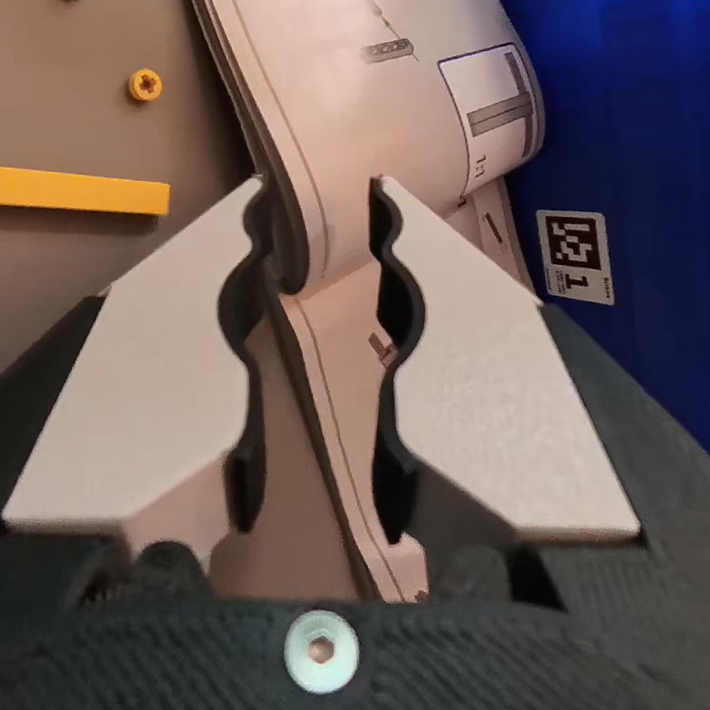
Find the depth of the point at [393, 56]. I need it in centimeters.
18.2 cm
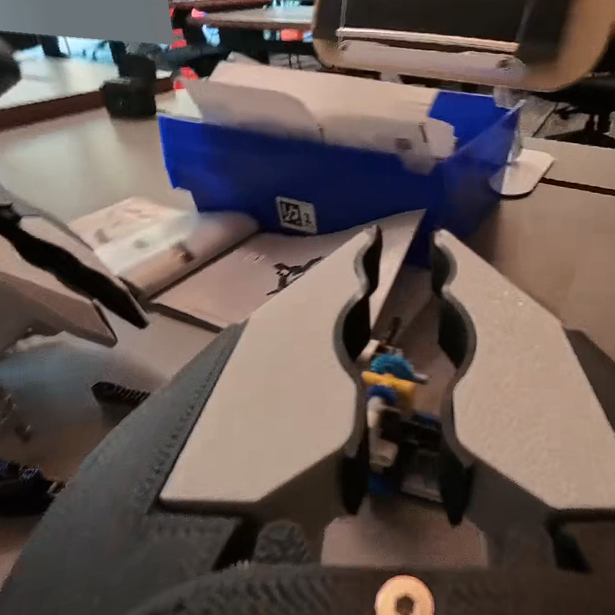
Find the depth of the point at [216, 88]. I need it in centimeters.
39.7 cm
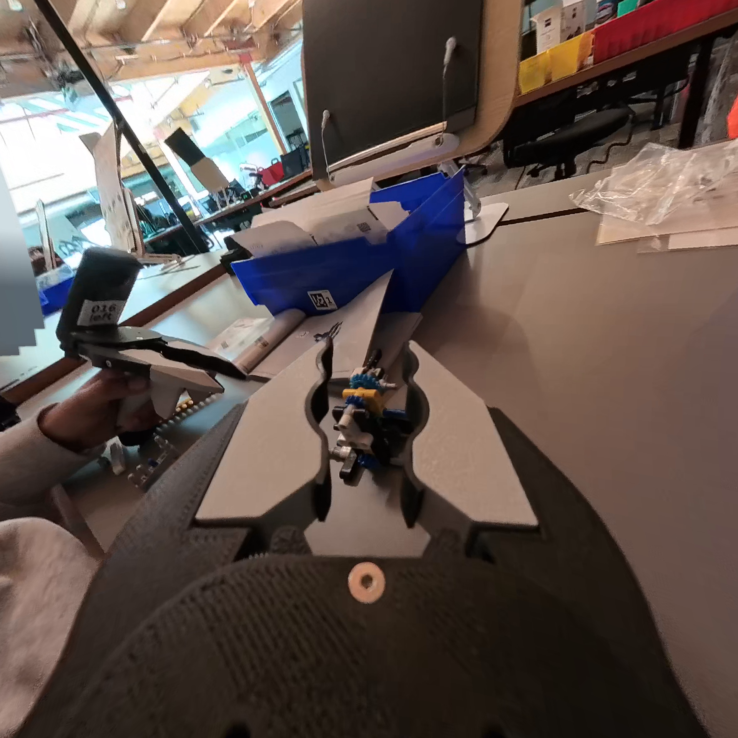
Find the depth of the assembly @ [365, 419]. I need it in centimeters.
18.7 cm
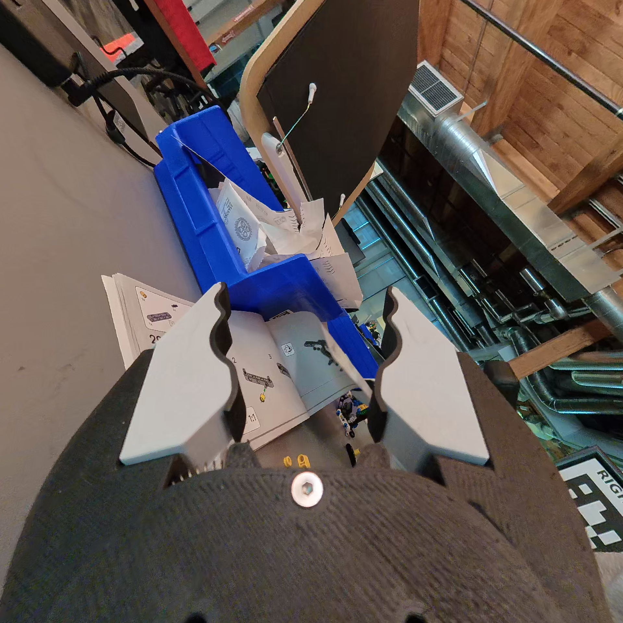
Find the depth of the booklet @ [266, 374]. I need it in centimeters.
25.0 cm
